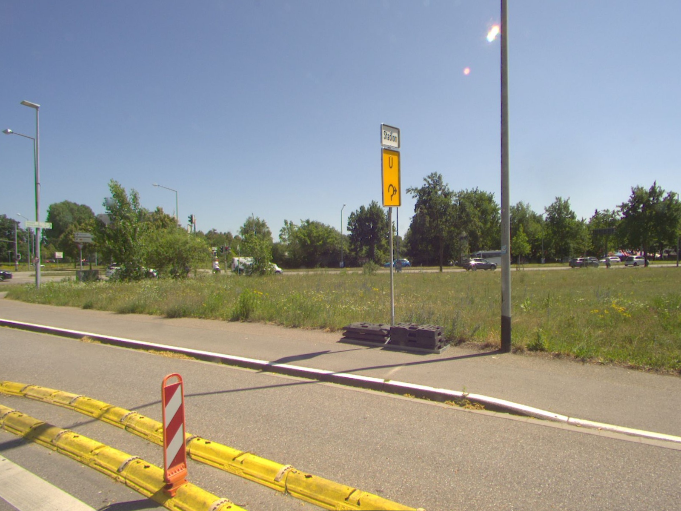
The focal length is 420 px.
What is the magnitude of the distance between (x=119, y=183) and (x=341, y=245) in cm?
5067

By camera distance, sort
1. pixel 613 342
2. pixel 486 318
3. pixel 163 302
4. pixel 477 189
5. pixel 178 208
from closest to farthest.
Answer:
pixel 613 342
pixel 486 318
pixel 163 302
pixel 178 208
pixel 477 189

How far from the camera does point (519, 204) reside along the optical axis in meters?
76.5

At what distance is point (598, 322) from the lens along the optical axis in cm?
753

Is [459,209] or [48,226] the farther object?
[459,209]

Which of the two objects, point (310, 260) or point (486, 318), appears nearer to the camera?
point (486, 318)

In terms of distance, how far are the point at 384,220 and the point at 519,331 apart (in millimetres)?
64446

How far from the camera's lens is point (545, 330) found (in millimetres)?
7416

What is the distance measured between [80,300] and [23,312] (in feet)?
5.83

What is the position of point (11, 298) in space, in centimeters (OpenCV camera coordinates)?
(-1290, 165, 1729)

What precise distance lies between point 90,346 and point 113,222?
19615mm

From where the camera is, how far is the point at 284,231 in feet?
233

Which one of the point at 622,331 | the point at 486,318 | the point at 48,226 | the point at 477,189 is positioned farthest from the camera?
the point at 477,189

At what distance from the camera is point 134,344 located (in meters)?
8.03

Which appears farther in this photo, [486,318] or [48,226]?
[48,226]

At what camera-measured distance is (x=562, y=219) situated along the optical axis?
77.5 metres

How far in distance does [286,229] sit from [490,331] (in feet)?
217

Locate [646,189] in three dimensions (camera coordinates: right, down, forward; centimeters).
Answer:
(3959, -822, 5183)

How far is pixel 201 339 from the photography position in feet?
26.3

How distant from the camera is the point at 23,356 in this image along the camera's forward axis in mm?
7296

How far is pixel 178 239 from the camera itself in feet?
87.3

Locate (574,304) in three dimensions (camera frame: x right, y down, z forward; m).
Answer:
(7.06, 1.42, 12.12)

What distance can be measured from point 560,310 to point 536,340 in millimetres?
5279
